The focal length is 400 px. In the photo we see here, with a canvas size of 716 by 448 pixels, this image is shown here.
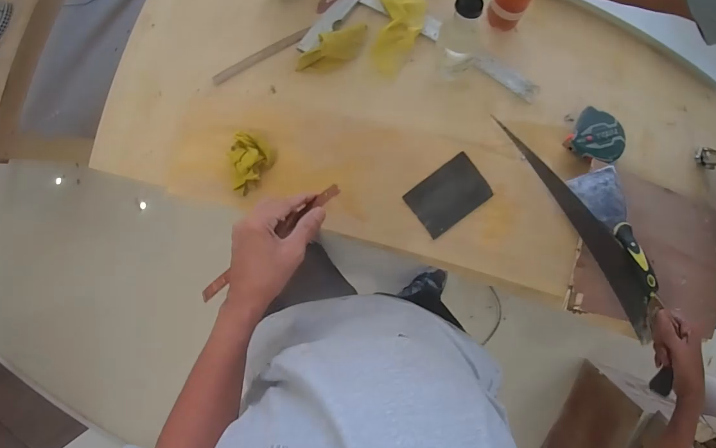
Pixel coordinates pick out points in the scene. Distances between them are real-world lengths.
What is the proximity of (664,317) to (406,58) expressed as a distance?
53.7 cm

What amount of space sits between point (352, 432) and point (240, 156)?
1.401 ft

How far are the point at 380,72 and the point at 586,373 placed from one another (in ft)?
4.31

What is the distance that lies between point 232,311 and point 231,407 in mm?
106

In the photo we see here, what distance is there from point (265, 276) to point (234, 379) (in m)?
0.12

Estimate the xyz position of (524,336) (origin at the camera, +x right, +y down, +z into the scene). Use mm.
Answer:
(639, 406, 1360)

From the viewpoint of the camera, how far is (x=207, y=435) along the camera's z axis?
34.0 cm

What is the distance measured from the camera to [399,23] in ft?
1.86

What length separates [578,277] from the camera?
20.61 inches

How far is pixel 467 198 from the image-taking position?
1.790ft

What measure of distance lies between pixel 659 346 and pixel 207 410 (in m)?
0.61

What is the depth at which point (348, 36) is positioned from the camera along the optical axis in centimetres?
57.3

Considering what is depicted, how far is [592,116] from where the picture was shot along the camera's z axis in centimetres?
52.0

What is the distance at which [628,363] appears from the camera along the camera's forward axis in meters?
1.23

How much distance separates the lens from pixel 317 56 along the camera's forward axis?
58.1cm

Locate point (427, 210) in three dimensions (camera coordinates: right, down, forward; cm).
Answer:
(9.8, -2.0, 55.4)

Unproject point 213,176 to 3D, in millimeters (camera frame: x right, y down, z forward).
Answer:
(-226, -80, 593)

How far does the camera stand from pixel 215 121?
611 mm
